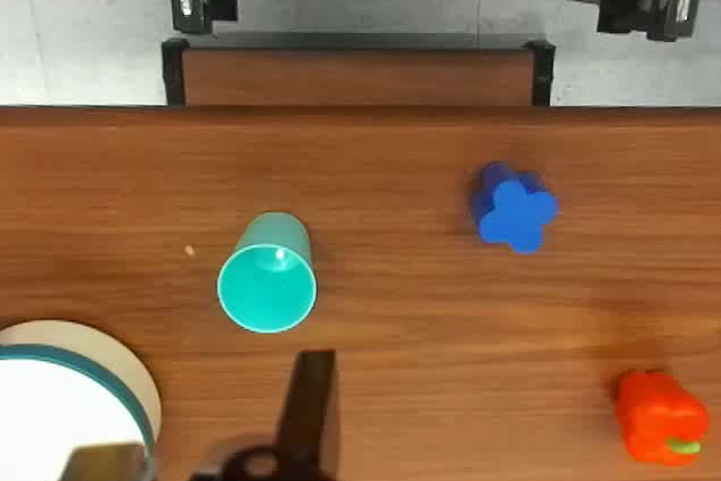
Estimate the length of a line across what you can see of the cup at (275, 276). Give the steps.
Real size: about 4.9 cm
Edges: (233, 250), (314, 300)
Size in pixels = sqrt((314 - 233)^2 + (300 - 250)^2) = 95 px
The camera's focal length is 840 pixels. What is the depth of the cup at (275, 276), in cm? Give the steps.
Depth = focal length * real size / size in pixels = 840 * 4.9 / 95 = 43.3 cm
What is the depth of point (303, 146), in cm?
45.6
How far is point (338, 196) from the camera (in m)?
0.468
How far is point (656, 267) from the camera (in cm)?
49.7
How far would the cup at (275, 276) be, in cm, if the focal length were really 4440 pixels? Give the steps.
Depth = focal length * real size / size in pixels = 4440 * 4.9 / 95 = 229.0 cm
